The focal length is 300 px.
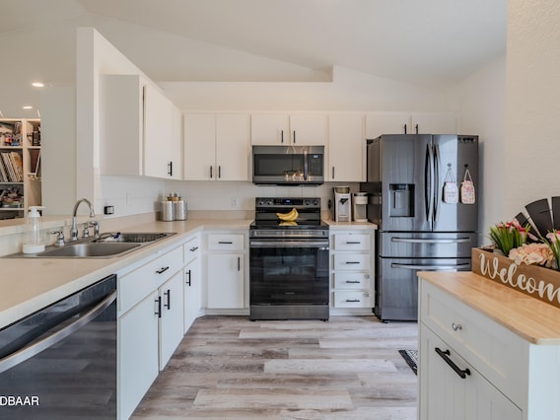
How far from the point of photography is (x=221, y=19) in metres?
2.92

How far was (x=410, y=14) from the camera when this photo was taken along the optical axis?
230 centimetres

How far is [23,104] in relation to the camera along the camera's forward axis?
3.47 metres

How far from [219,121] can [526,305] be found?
302 cm

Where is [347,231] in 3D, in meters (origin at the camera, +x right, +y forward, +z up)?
(0.68, 3.01, -0.21)

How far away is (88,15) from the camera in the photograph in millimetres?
3343

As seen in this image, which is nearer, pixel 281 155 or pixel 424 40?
pixel 424 40

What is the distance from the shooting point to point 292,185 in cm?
353

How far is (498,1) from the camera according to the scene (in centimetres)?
204

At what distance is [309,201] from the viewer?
139 inches

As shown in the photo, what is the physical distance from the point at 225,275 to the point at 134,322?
1.45 m

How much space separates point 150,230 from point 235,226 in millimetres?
793

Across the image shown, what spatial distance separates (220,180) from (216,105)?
0.90 metres

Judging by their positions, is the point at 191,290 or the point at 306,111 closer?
the point at 191,290

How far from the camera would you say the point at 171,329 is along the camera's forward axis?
6.82ft

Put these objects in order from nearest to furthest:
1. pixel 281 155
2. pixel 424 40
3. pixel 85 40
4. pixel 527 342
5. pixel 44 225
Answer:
pixel 527 342 → pixel 44 225 → pixel 85 40 → pixel 424 40 → pixel 281 155

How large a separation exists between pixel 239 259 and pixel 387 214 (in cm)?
153

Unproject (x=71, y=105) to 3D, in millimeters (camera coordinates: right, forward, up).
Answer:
(-1526, 2157, 769)

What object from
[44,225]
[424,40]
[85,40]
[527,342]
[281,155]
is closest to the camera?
[527,342]

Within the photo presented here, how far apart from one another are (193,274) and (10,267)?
1528 mm

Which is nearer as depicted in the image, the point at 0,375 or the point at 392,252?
the point at 0,375

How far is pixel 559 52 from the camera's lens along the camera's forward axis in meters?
1.11

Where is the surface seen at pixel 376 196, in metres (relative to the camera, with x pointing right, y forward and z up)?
(0.98, 3.06, 0.14)
